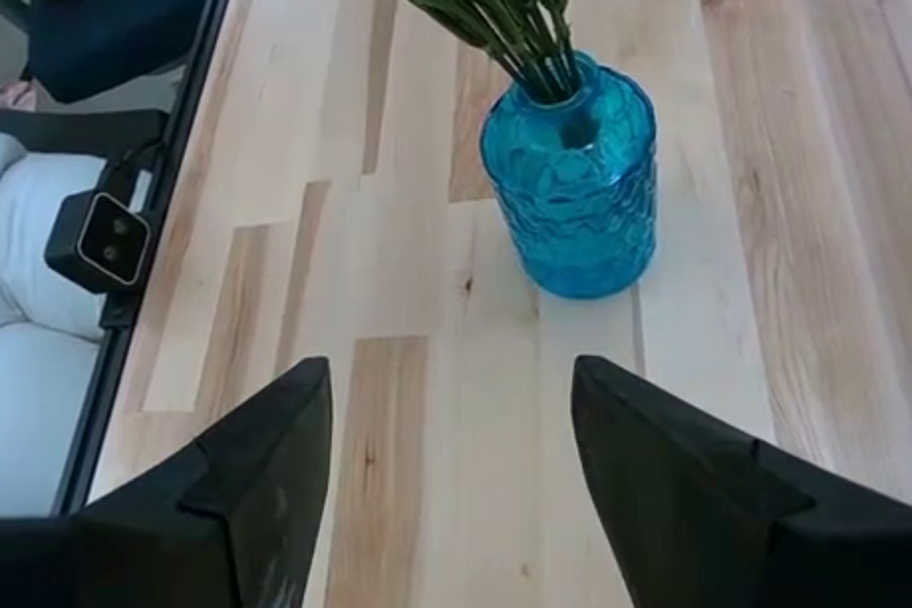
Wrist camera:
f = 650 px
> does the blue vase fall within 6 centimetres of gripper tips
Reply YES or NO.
NO
